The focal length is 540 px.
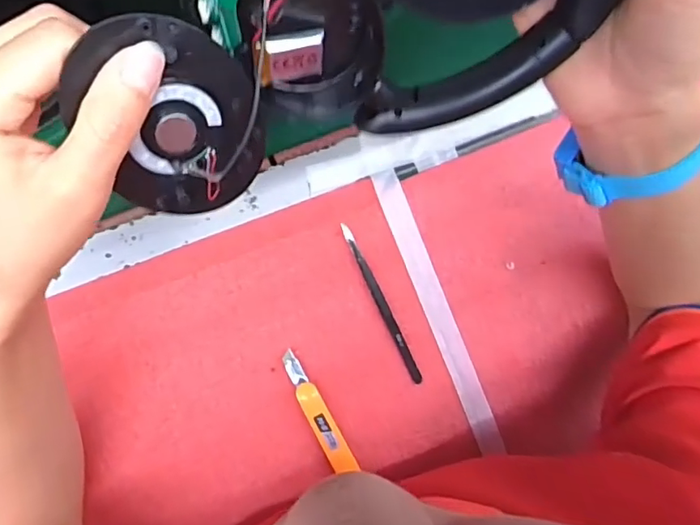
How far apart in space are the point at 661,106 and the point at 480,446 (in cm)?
29.0

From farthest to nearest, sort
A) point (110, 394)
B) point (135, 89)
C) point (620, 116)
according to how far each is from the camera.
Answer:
point (110, 394) > point (620, 116) > point (135, 89)

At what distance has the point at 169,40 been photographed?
19.2 cm

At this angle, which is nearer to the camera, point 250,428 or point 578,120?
point 578,120

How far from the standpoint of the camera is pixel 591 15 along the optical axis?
8.81 inches

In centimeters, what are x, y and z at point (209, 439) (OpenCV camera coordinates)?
(-10.5, 13.2, 40.3)

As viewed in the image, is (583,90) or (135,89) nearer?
(135,89)

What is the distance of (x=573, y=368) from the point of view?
44.9cm

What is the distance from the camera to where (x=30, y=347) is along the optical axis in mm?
251

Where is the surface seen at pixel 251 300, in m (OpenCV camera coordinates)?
(-0.074, 0.028, 0.408)

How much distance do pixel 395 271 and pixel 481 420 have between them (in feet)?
0.446

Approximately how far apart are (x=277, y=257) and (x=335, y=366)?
9.5 centimetres

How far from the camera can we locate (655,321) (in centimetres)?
35.9

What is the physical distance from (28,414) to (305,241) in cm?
21.3

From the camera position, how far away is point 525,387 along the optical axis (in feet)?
1.424

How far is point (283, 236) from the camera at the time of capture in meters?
0.410

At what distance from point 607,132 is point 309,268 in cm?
23.1

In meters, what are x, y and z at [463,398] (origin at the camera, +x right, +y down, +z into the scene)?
(0.089, 0.107, 0.428)

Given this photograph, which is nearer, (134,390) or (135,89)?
(135,89)

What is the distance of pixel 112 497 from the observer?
1.284 ft

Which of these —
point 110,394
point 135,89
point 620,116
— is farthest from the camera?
point 110,394

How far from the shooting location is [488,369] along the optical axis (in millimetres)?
429

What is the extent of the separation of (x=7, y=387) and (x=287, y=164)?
24.6 centimetres
